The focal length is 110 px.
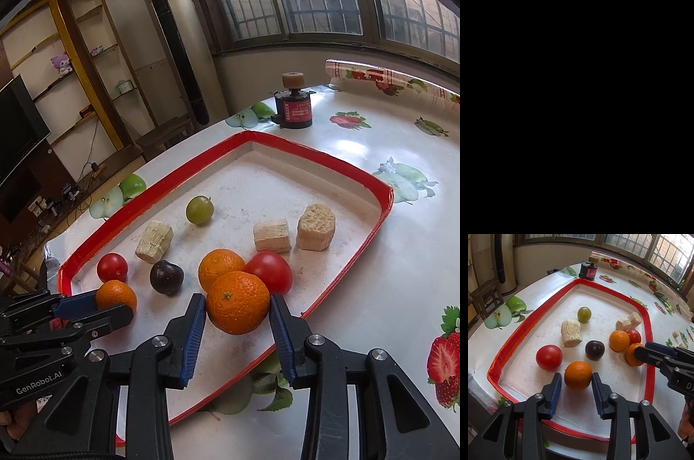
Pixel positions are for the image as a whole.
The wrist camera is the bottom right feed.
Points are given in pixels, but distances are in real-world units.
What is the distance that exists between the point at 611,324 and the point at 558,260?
151.7 cm

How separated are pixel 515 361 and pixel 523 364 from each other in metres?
0.013

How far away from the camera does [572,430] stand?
8.4 centimetres

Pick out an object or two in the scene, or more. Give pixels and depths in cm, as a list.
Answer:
- round orange fruit (578, 376): 10.6 cm
- red-rimmed white tray (515, 338): 12.5 cm

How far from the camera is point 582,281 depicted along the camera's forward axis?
0.251 m

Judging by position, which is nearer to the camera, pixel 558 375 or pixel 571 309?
pixel 558 375

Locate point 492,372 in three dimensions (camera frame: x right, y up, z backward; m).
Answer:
(-0.101, -0.030, -0.090)

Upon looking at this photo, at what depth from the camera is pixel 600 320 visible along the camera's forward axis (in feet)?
0.680

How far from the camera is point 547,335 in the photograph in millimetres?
163

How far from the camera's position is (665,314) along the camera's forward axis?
0.341m

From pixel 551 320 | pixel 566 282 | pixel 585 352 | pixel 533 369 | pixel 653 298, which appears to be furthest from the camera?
pixel 653 298

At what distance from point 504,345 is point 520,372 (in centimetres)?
4.1

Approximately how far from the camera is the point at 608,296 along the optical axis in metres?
0.259

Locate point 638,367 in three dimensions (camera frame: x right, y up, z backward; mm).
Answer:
(101, -36, -166)

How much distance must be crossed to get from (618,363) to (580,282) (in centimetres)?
22.8

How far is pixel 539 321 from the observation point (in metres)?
0.166

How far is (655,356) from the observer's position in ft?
0.360

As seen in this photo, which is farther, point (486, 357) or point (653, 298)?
point (653, 298)
